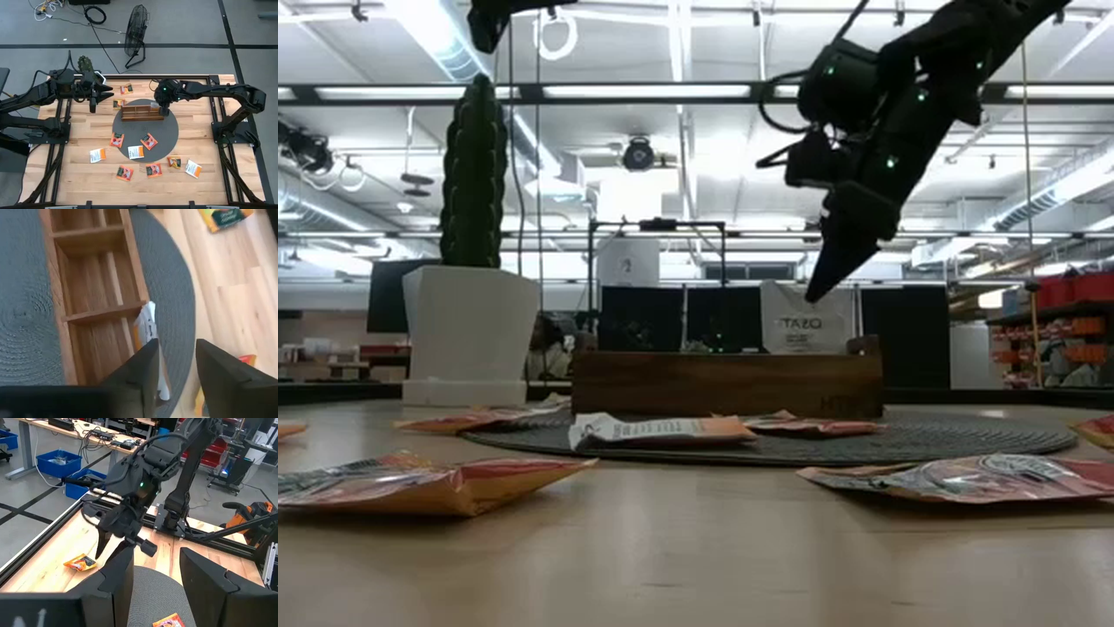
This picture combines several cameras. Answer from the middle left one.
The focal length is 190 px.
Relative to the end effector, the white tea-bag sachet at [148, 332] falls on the left.
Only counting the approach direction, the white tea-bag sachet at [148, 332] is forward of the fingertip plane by 0.023 metres.
